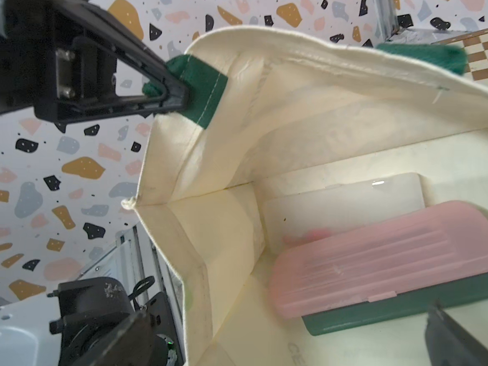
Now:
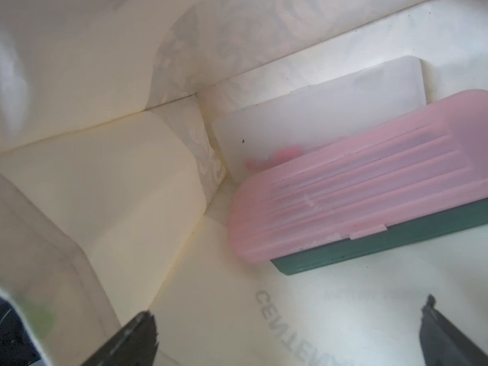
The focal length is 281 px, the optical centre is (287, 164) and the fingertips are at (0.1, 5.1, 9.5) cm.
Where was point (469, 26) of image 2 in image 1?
[453, 160]
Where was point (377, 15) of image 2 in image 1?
[390, 146]
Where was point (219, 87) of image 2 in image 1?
[270, 179]
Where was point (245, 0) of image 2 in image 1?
[307, 128]
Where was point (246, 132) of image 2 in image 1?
[288, 213]
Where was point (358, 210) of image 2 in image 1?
[375, 278]
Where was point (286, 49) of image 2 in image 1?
[326, 159]
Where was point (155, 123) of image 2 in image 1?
[230, 198]
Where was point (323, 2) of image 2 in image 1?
[356, 135]
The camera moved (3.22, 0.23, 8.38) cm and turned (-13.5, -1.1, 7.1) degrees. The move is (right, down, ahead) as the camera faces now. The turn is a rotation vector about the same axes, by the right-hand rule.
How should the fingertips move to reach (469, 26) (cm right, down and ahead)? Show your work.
Match in image 1: (453, 160)
Lens distortion: small, but non-square pixels can throw off triangulation
Depth ≈ 21.9 cm
Right of the camera ≈ 14.2 cm
Down from the camera ≈ -10.1 cm
From the fingertips = (right, down, depth) − fingertips = (14.2, -10.1, 21.9) − (0.1, 5.1, 9.5) = (14.1, -15.2, 12.4) cm
Would closing now pinch that exact spot? no
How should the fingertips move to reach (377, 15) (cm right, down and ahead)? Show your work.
Match in image 1: (390, 146)
Lens distortion: small, but non-square pixels can throw off triangulation
Depth ≈ 21.8 cm
Right of the camera ≈ 7.0 cm
Down from the camera ≈ -10.8 cm
From the fingertips = (right, down, depth) − fingertips = (7.0, -10.8, 21.8) − (0.1, 5.1, 9.5) = (6.9, -15.9, 12.3) cm
Would closing now pinch that exact spot? no
